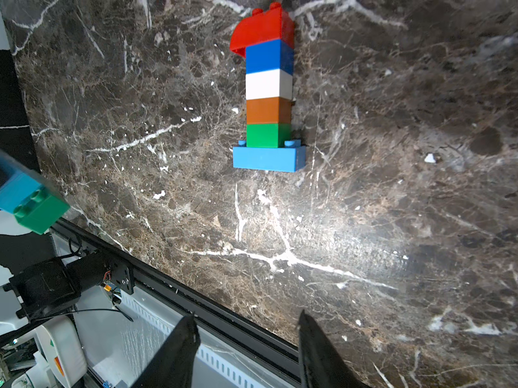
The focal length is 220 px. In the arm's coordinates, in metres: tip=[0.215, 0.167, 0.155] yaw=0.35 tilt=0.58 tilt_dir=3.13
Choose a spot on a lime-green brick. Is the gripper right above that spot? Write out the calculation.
Lime-green brick: at (265, 135)
Going straight down, the gripper lands at: (323, 217)
Gap right in the picture ≈ -0.049 m
Gap up in the picture ≈ 0.073 m
Picture right, in the arm's axes = (cos(yaw), sin(yaw)) = (cos(0.35), sin(0.35)) = (0.939, 0.343)
Picture up, in the arm's axes = (-sin(yaw), cos(yaw)) = (-0.343, 0.939)
Move = gap right × picture right + gap up × picture up = -0.049 × (0.939, 0.343) + 0.073 × (-0.343, 0.939) = (-0.071, 0.052) m
New position = tip + move = (0.215, 0.167) + (-0.071, 0.052) = (0.144, 0.219) m
Length of the move = √((-0.071)² + 0.052²) = 0.088 m
Lined up (within 0.02 m)? 0.088 ≥ 0.02, so no
